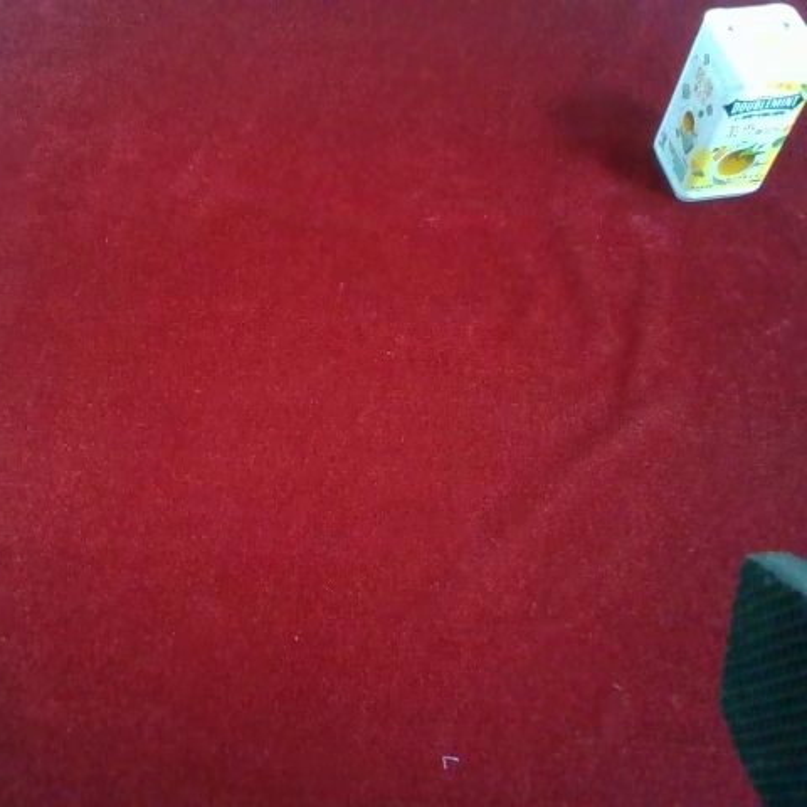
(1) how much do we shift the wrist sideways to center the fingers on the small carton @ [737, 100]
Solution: Should be 0.197 m right.
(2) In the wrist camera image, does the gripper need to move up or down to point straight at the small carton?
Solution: Move up in the image.
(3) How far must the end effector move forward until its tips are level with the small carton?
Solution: Looks like 0.353 m.
